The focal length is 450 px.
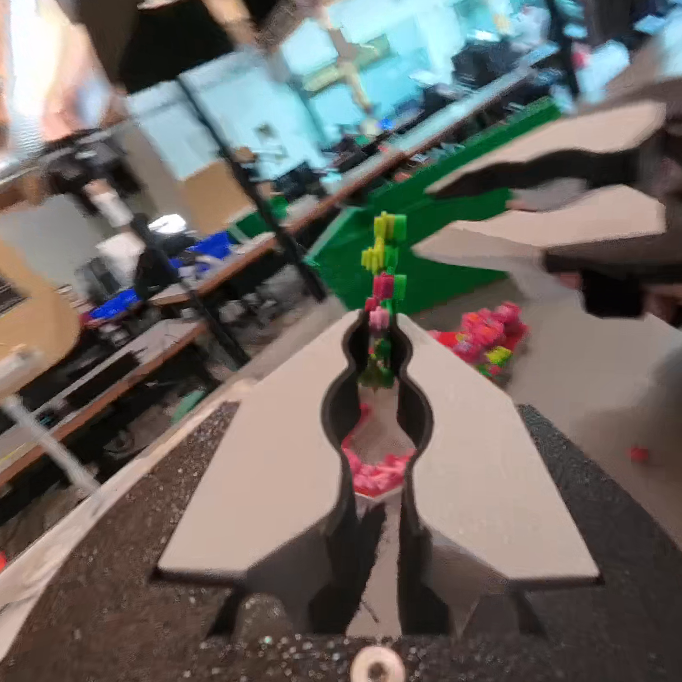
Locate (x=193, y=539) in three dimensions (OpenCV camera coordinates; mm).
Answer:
(-22, 30, 69)

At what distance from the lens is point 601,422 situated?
0.737ft

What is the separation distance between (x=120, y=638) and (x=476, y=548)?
1.92 inches

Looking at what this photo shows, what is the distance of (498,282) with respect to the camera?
434 mm

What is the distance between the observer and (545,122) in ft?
1.67

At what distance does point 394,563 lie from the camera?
224 millimetres

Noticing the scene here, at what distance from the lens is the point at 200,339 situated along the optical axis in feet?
6.81

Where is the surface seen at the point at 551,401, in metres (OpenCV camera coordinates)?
(0.127, 0.037, 0.258)

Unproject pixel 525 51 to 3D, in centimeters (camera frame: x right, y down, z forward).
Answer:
(188.3, -290.2, 456.9)

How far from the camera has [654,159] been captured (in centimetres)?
18.6

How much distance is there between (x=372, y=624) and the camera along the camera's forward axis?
202 mm

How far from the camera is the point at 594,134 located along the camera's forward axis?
190 millimetres

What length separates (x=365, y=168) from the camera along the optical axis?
225.6 centimetres
